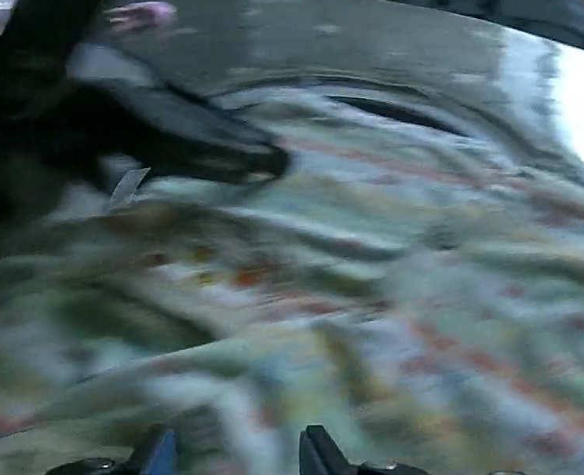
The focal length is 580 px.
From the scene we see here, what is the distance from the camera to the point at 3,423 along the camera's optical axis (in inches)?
7.89

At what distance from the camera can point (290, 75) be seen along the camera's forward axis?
1.502ft

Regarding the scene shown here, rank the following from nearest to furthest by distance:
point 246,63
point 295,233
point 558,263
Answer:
point 558,263, point 295,233, point 246,63

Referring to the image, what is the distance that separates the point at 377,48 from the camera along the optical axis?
49.6 centimetres

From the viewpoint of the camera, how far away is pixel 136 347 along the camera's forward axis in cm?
24.1

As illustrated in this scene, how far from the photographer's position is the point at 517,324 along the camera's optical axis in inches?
9.44

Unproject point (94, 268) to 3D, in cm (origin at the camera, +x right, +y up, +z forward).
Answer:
(-9.7, -1.4, 27.8)

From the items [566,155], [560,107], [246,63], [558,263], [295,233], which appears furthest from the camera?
[246,63]

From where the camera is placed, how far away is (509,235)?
0.290m

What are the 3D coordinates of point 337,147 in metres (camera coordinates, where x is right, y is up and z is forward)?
(0.029, 0.057, 0.366)

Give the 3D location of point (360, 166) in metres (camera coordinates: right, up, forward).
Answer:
(0.042, 0.043, 0.350)

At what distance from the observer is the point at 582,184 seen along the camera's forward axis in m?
0.323

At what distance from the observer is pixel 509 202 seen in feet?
1.020

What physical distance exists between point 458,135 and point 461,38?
0.193 meters

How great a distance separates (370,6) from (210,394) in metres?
0.514

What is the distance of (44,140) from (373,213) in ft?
0.565

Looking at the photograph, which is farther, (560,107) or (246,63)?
(246,63)

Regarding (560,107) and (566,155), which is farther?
(560,107)

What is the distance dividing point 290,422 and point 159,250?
12.8 cm

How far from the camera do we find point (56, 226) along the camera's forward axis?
0.301 m

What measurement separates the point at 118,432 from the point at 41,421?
3.5 cm

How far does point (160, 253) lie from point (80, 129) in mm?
87

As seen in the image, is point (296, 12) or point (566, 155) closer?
point (566, 155)
